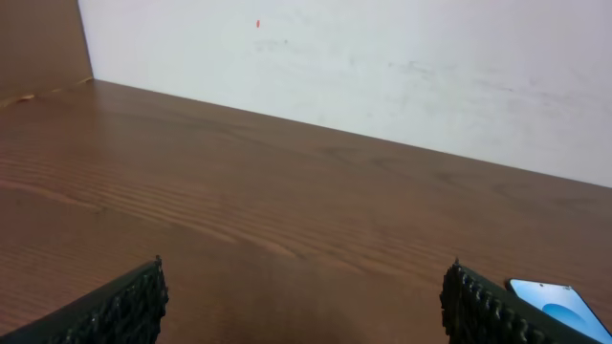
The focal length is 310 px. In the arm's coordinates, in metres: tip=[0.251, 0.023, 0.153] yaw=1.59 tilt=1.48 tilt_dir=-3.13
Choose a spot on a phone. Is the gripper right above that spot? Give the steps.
Phone: at (556, 299)
Spot straight below the gripper: below the image
Gap right in the image ≈ 0.280 m
Gap up in the image ≈ 0.140 m
Image right, in the arm's axes = (cos(yaw), sin(yaw)) = (cos(1.59), sin(1.59)) = (-0.019, 1.000)
Image up, in the arm's axes = (-sin(yaw), cos(yaw)) = (-1.000, -0.019)
Move = gap right × image right + gap up × image up = 0.280 × (-0.019, 1.000) + 0.140 × (-1.000, -0.019) = (-0.145, 0.277) m
Goal = tip + move = (0.251, 0.023) + (-0.145, 0.277) = (0.106, 0.300) m
Distance to move = √((-0.145)² + 0.277²) = 0.313 m
Lined up (within 0.02 m)? 0.313 ≥ 0.02, so no
